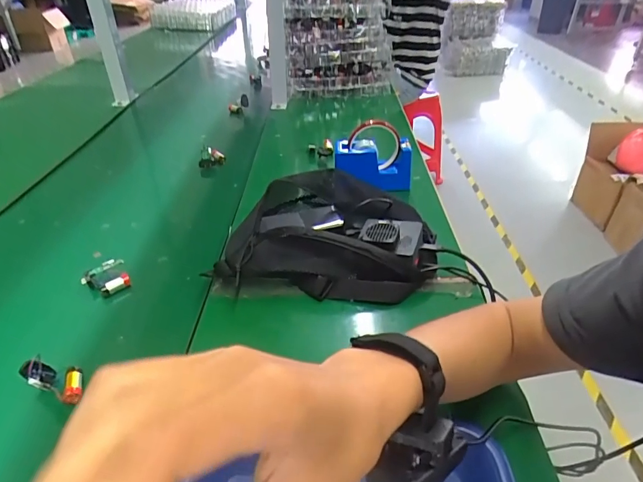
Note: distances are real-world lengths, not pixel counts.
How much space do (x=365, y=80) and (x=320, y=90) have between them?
0.424ft

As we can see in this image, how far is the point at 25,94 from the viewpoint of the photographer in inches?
43.95

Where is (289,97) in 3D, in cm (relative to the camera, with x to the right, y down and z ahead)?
(-9.2, -40.8, 118.1)

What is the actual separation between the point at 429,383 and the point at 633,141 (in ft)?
7.185

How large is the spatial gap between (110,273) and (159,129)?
0.772m

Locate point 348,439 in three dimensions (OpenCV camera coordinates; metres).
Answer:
(0.011, 0.080, 0.168)

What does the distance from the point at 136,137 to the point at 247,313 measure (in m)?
0.917

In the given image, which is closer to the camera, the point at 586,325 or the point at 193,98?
the point at 586,325

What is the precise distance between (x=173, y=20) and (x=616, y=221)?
7.418 feet

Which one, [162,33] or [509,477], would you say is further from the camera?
[162,33]

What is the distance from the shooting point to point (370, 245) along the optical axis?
0.510 meters

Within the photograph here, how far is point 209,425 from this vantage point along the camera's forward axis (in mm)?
127

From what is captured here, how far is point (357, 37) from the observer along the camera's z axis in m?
1.105

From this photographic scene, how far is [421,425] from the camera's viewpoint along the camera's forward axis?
0.234 m

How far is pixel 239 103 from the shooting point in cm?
108.9

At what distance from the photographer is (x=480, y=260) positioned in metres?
1.831

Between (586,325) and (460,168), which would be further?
(460,168)

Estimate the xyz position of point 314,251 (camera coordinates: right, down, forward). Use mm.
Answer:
(-9, 14, 526)

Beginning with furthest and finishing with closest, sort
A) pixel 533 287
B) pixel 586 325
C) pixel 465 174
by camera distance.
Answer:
1. pixel 465 174
2. pixel 533 287
3. pixel 586 325

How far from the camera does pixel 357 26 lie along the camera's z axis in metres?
1.059

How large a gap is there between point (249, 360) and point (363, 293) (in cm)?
36.6

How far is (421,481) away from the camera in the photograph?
8.53 inches

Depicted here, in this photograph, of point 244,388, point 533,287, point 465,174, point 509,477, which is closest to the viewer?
point 244,388
